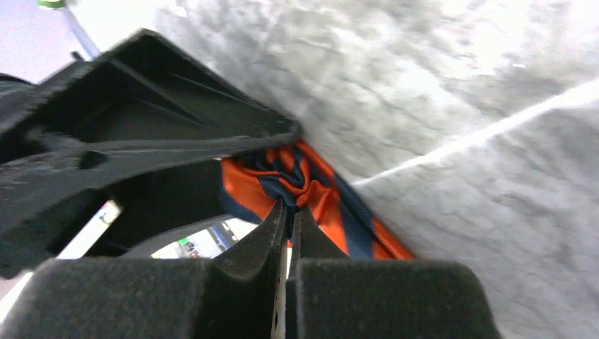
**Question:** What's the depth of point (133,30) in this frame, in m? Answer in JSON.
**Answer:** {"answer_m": 0.290}

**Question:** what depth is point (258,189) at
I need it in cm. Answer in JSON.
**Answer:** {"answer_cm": 15.1}

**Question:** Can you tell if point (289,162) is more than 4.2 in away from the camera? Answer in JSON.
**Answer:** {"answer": true}

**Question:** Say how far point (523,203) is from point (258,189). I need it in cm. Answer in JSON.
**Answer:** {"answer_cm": 10.7}

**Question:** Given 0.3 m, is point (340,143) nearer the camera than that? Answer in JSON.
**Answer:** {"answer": true}

